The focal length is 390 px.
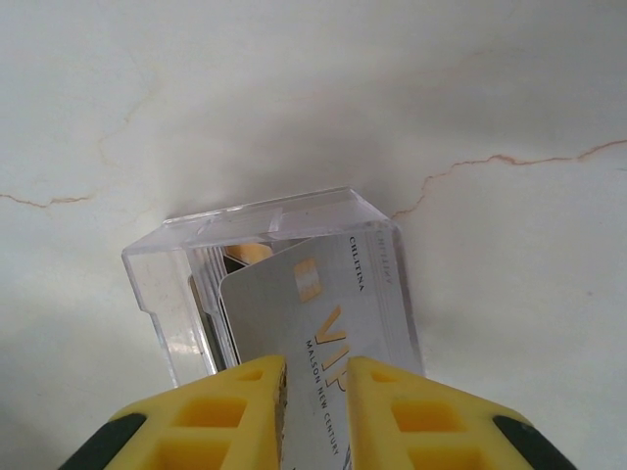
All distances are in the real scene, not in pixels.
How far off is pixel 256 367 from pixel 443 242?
0.304ft

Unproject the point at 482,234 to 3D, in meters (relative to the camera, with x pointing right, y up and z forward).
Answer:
(0.063, 0.000, 0.141)

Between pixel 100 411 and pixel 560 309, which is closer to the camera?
pixel 560 309

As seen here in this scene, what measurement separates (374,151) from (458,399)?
9.7cm

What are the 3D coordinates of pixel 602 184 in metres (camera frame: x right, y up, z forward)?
(0.096, 0.017, 0.126)

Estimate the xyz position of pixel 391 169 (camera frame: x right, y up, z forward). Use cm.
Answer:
(3.0, 2.5, 14.5)

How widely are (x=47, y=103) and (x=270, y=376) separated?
0.18 m

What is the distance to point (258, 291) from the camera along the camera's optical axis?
10.5 centimetres

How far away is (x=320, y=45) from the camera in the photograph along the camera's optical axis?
0.459 ft

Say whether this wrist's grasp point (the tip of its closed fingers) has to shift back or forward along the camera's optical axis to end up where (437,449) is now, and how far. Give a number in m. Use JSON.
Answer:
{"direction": "back", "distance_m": 0.036}

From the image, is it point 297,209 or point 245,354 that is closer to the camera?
point 245,354

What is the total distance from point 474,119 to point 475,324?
7.8 cm

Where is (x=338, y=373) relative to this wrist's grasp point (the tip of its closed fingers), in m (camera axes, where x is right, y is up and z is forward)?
(0.007, -0.007, 0.019)

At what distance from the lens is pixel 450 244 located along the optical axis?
0.15m

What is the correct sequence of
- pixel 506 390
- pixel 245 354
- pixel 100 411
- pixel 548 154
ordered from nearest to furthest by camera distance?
1. pixel 245 354
2. pixel 548 154
3. pixel 506 390
4. pixel 100 411

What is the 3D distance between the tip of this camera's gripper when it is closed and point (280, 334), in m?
0.02

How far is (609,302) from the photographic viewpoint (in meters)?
0.14

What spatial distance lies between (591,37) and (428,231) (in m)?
0.08

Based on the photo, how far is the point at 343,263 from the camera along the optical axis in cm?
11.4

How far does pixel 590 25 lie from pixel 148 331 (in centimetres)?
22.4

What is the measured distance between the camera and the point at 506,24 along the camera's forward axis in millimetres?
122

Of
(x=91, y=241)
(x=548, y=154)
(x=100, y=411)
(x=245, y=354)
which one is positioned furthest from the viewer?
(x=100, y=411)

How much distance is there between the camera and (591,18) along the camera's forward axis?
0.377 ft

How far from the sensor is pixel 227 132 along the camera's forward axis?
6.29 inches

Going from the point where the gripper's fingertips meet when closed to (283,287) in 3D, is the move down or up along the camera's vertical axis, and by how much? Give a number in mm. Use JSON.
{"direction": "up", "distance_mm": 19}

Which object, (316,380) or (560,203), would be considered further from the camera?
(560,203)

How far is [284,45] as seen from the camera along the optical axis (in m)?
0.14
